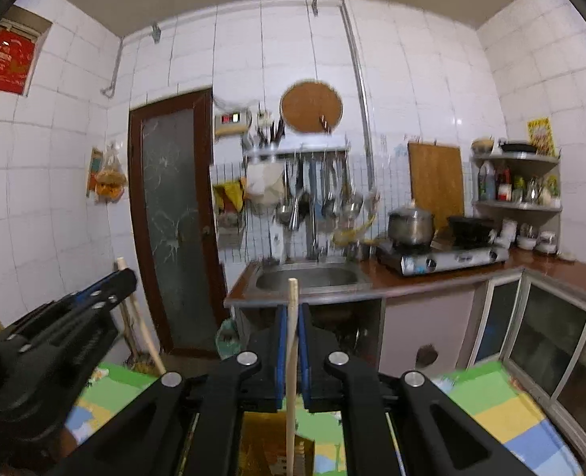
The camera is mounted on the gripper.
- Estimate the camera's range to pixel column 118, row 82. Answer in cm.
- 125.5cm.
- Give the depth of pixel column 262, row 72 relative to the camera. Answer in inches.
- 50.6in.
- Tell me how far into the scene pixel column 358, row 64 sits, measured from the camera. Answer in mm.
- 1271mm.
